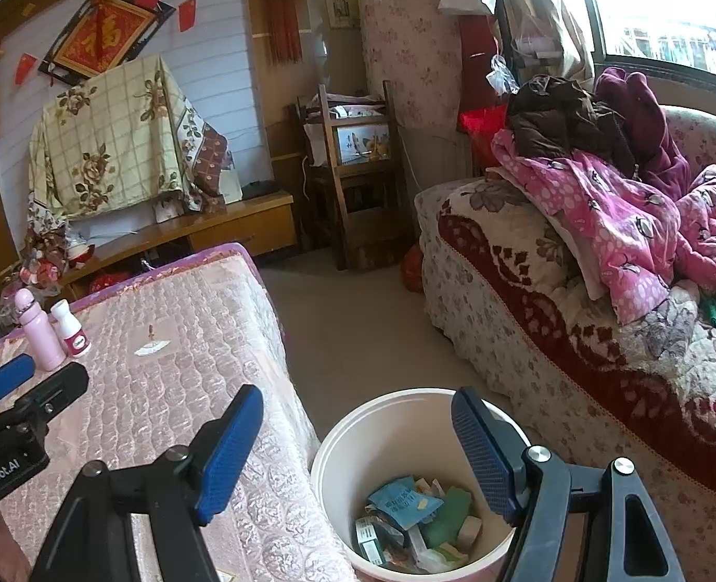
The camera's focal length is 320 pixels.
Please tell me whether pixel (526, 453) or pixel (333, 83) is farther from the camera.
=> pixel (333, 83)
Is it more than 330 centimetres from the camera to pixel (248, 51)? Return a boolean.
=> false
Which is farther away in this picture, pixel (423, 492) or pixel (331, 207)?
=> pixel (331, 207)
